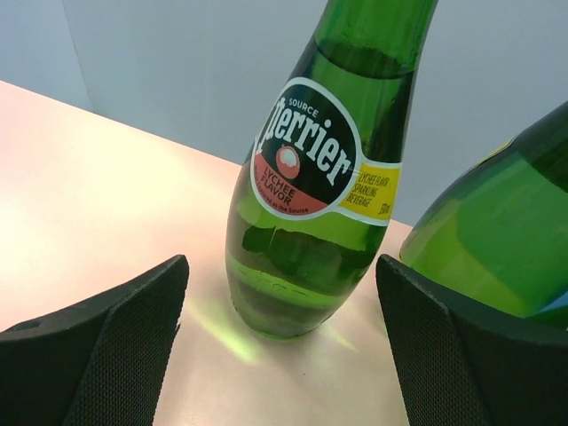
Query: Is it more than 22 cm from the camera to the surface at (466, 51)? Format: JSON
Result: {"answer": true}
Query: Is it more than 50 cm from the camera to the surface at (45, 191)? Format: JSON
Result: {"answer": false}
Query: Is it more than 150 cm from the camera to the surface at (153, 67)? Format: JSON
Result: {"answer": false}
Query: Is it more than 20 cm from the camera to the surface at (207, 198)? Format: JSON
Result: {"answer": true}
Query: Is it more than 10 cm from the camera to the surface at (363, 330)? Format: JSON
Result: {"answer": true}
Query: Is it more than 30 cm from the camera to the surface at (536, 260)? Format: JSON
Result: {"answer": false}
